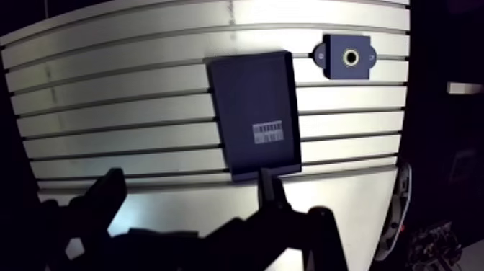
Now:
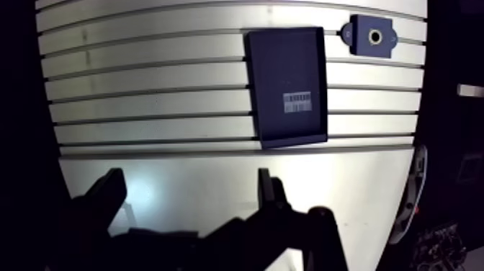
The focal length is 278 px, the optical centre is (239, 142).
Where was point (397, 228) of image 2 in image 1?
[382, 246]
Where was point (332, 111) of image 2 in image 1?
[305, 138]
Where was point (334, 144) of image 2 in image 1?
[310, 171]
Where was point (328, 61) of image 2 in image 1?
[299, 87]
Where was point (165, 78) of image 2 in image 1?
[130, 114]
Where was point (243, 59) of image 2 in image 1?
[208, 91]
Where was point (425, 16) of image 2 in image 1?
[407, 28]
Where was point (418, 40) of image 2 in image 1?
[400, 55]
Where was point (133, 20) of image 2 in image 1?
[94, 55]
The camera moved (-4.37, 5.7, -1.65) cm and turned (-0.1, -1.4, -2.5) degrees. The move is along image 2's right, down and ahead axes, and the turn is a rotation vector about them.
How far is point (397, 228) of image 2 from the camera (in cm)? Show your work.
Match in image 1: (382, 246)
Lens distortion: too large to triangulate
Depth: about 61.4 cm
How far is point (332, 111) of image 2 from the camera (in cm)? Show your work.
Match in image 1: (305, 138)
Lens distortion: too large to triangulate
Depth: about 50.6 cm
